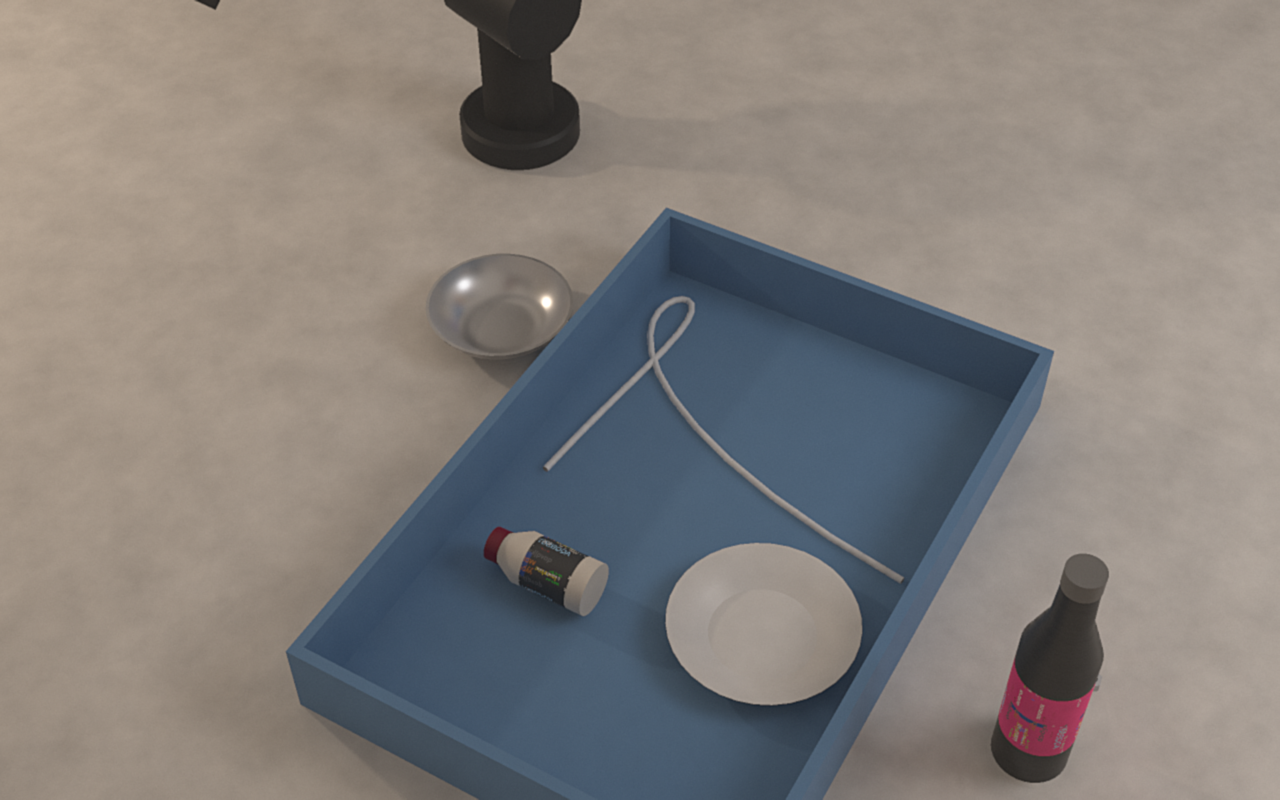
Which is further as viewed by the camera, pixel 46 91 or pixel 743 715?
pixel 46 91

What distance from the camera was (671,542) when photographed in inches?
56.52

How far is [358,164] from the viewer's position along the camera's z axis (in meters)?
1.791

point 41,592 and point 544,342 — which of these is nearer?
point 41,592

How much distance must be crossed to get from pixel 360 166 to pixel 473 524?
0.519 meters

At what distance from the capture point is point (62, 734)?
1311 mm

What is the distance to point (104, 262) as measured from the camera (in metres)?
1.686

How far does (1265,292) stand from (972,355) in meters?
0.343

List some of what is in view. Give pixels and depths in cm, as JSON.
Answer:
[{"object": "bowl", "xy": [499, 306], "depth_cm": 163.5}]

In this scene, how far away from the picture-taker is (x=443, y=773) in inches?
50.09

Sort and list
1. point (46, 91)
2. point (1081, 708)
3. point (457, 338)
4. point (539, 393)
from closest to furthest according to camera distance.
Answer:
point (1081, 708), point (539, 393), point (457, 338), point (46, 91)

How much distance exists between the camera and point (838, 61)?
191.6 cm

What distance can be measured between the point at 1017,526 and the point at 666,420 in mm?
330

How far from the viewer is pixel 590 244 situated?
1.702 metres

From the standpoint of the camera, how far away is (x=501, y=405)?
1.448 meters

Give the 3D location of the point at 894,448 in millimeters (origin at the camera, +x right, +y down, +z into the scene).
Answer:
(232, 44, 1508)

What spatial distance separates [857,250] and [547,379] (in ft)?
1.269

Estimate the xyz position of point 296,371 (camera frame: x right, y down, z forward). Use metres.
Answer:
(-0.327, -0.027, 1.581)
